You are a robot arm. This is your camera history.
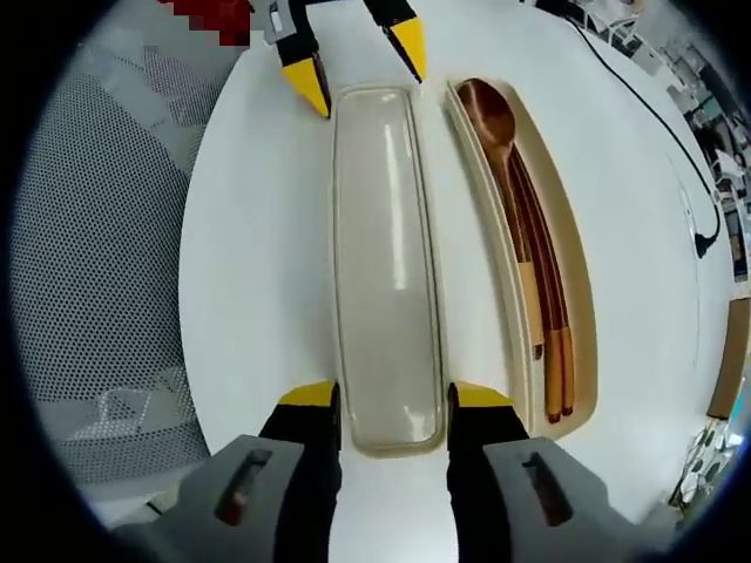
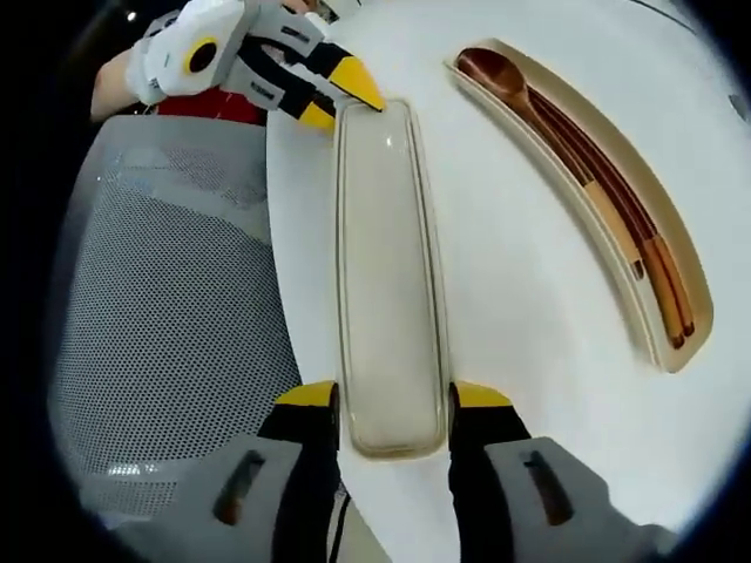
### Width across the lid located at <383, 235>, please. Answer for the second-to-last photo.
I'd say 5.2 centimeters.

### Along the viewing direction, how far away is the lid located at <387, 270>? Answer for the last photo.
Its depth is about 13.1 centimeters.

